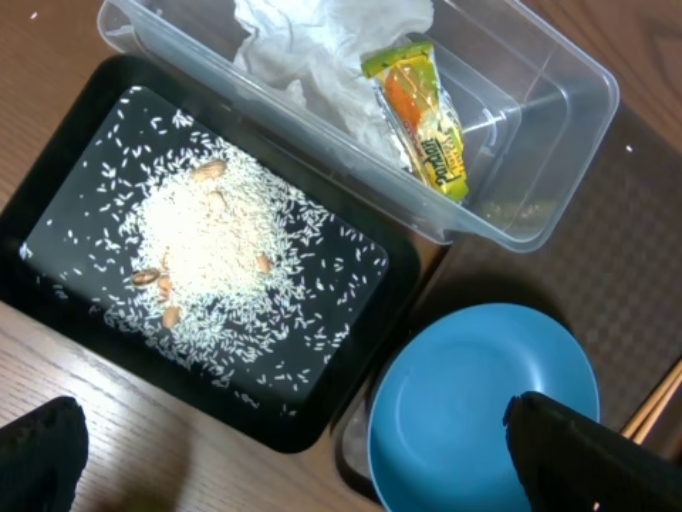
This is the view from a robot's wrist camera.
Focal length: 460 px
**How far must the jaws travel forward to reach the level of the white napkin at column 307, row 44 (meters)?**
0.298 meters

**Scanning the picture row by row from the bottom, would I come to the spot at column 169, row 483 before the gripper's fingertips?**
Yes

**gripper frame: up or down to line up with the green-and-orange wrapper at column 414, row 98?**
Up

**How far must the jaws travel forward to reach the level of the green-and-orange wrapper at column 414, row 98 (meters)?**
0.284 meters

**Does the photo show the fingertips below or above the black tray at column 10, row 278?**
Below

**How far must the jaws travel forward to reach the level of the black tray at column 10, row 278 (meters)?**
0.223 meters

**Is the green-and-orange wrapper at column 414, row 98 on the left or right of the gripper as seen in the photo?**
Right

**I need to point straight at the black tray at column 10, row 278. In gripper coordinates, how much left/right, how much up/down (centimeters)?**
20.7 centimeters left and 8.9 centimeters down

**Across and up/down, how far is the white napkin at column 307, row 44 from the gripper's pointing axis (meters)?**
0.010 meters right and 0.064 meters up

